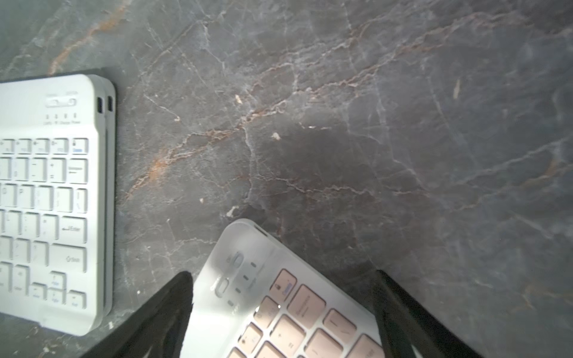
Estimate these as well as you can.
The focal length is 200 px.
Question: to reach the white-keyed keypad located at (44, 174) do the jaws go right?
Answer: no

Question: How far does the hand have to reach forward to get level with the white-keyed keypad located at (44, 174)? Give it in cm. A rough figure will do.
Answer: about 6 centimeters

